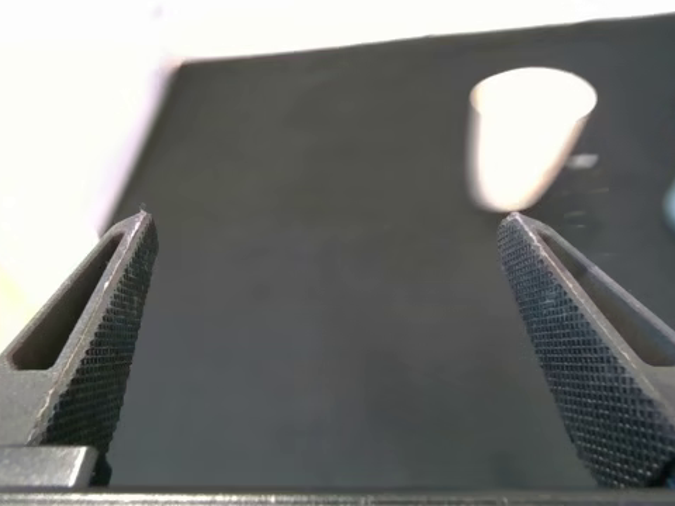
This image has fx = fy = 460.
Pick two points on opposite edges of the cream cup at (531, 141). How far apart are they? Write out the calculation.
Physical size ≈ 11.8 cm
Opposite edges: (528, 207), (535, 66)
Size in the image = √((535 - 528)² + (207 - 66)²) = 141 px
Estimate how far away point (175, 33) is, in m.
0.693
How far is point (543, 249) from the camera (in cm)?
10.0
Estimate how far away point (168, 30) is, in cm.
69.2
